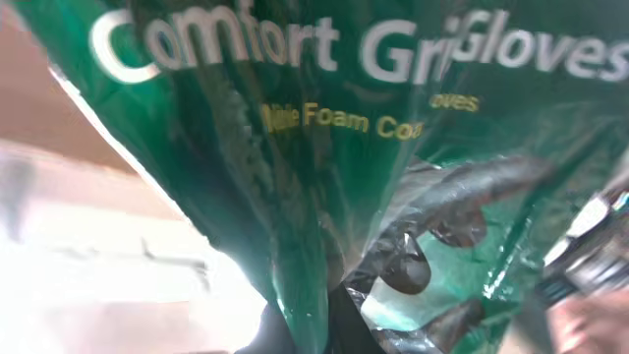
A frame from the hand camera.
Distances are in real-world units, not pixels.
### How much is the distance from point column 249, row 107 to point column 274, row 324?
Approx. 4.6 cm

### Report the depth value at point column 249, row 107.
Approx. 6.9 cm

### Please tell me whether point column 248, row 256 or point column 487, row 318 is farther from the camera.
Point column 487, row 318

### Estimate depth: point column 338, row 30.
Approx. 6.4 cm

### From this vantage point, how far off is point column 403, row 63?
Approx. 6.8 cm

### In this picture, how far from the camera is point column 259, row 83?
Approx. 6.7 cm

